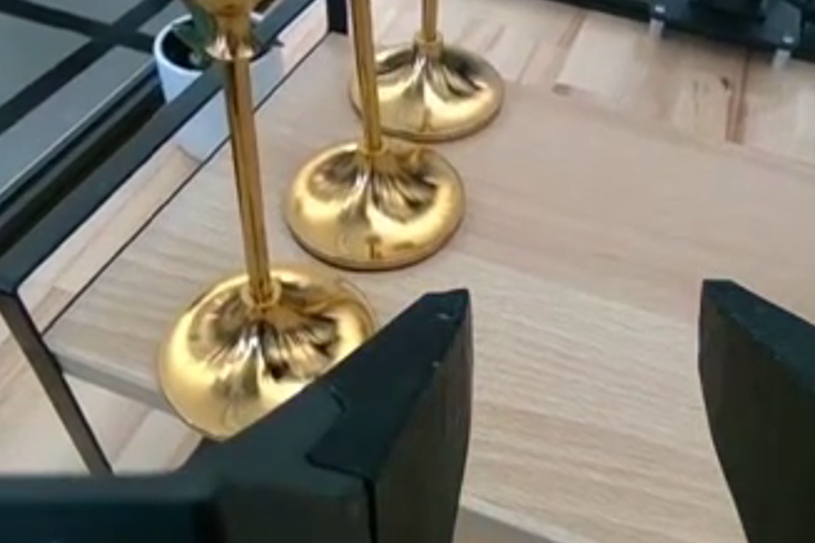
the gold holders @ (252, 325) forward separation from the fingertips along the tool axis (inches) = 4.6
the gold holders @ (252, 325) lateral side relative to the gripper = left
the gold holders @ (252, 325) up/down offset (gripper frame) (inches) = down 2.7
